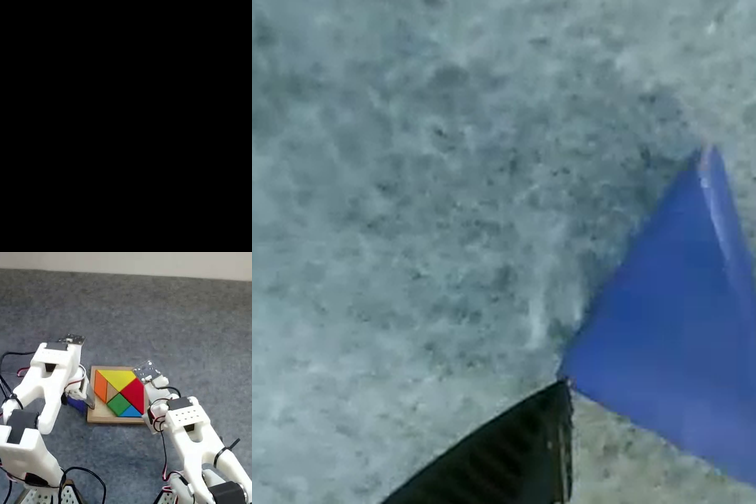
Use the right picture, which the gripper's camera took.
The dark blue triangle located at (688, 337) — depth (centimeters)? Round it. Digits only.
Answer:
11
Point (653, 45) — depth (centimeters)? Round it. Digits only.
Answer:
9
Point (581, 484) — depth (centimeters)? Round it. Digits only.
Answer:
14
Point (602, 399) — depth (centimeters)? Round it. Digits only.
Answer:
12
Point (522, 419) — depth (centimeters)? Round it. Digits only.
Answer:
11
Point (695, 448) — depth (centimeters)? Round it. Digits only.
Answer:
12
